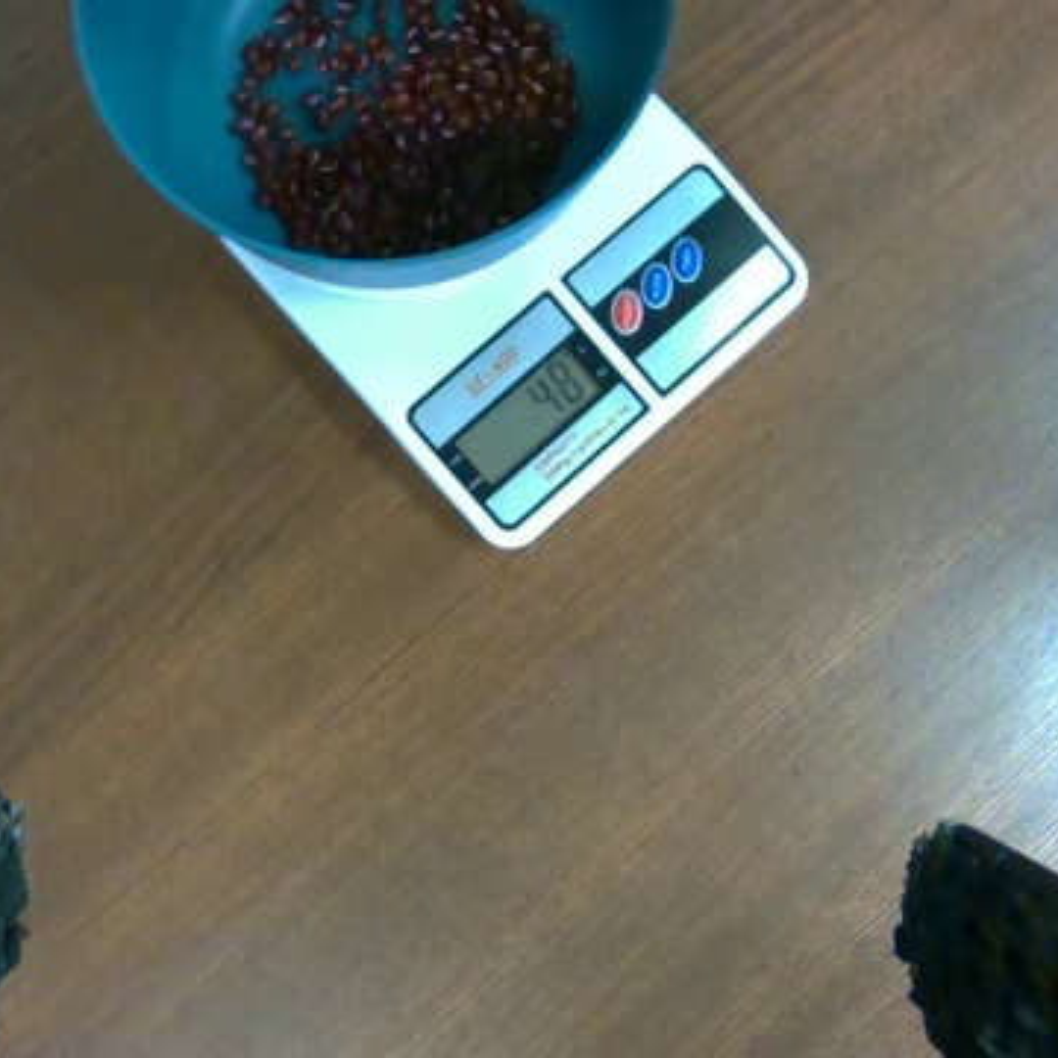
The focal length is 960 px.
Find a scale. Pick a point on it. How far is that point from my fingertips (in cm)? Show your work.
Where the fingertips would meet: pixel (471, 868), depth ≈ 9.5 cm
Scale: pixel (527, 365), depth ≈ 33.5 cm
Ahead = object depth - fingertip depth = 33.5 - 9.5 = 24.0 cm
Right of the fingertips ≈ 1.7 cm
Down from the fingertips ≈ -9.1 cm
Distance = √(ahead² + right² + down²) = √(24.0² + 1.7² + (-9.1)²) = 25.7 cm
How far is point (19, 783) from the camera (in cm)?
34.0
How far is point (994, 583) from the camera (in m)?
0.345
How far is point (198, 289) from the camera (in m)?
0.361
